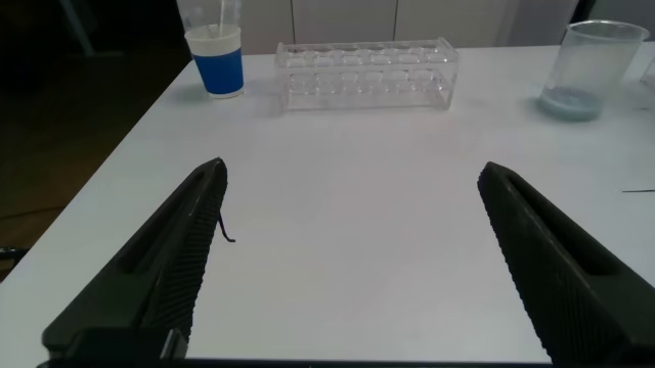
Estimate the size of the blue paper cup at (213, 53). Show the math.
True size ≈ 10.0 cm
Edges: (212, 24), (216, 97)
Apparent size = √((216 − 212)² + (97 − 24)²) = 73 px
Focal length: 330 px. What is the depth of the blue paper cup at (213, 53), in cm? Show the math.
Depth = focal length × true size ÷ apparent size = 330 × 10.0 ÷ 73 = 45.2 cm
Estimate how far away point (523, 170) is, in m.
0.354
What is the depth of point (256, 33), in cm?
125.2
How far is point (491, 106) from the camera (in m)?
0.461
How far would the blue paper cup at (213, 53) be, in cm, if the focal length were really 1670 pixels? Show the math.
Depth = focal length × true size ÷ apparent size = 1670 × 10.0 ÷ 73 = 228.8 cm
